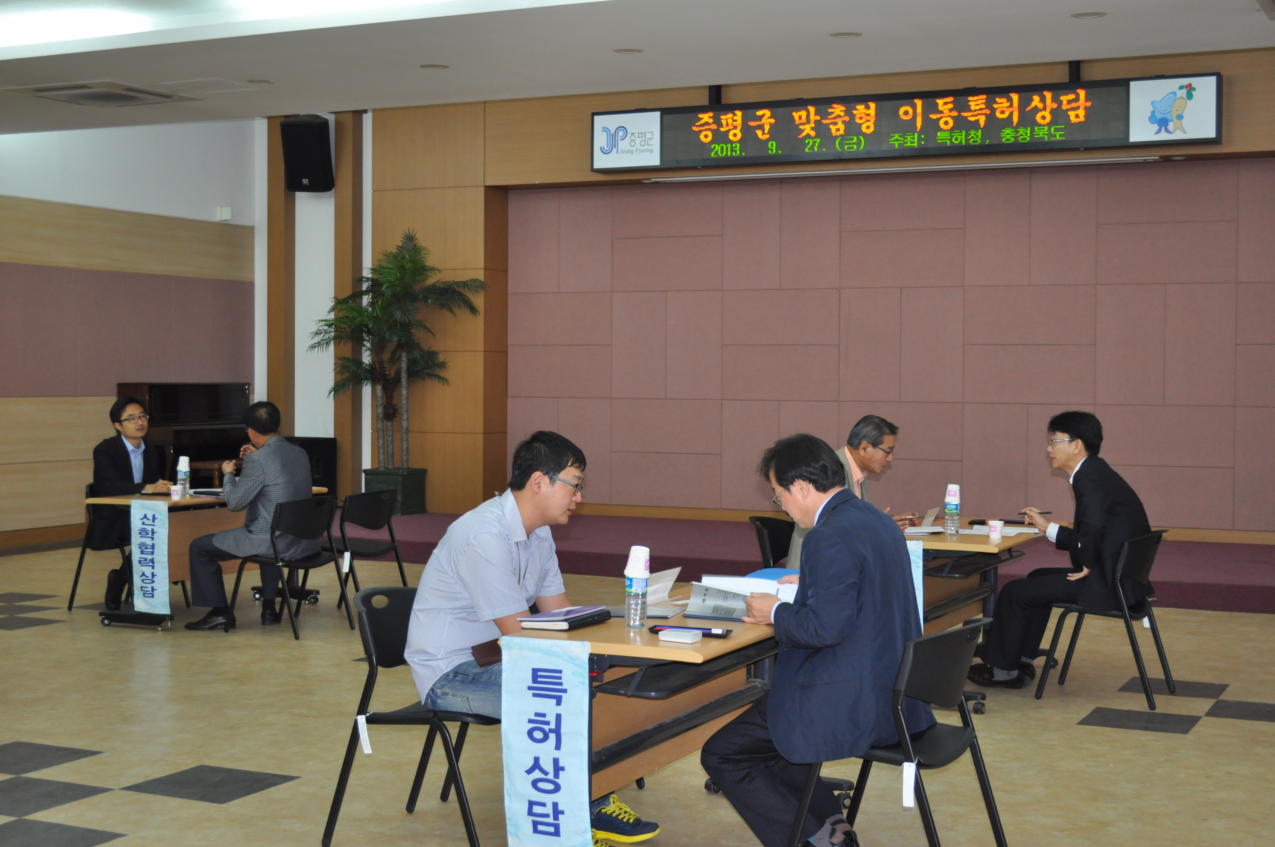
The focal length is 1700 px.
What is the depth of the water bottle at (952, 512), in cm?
796.2
